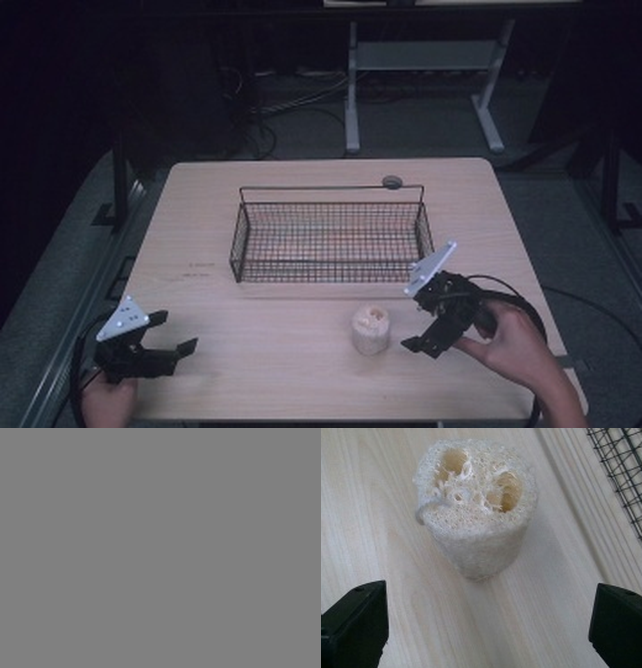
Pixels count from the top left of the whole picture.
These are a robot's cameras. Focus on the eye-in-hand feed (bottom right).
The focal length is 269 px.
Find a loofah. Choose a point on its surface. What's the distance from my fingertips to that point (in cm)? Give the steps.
Where the fingertips would meet: pixel (483, 591), depth ≈ 11.2 cm
Loofah: pixel (477, 505), depth ≈ 12.4 cm
Ahead = object depth - fingertip depth = 12.4 - 11.2 = 1.2 cm
Right of the fingertips ≈ -0.2 cm
Down from the fingertips ≈ -3.9 cm
Straight-line distance = √(ahead² + right² + down²) = √(1.2² + (-0.2)² + (-3.9)²) = 4.1 cm
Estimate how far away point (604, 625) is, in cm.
9.0
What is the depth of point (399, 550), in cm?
20.6
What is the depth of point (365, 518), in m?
0.211
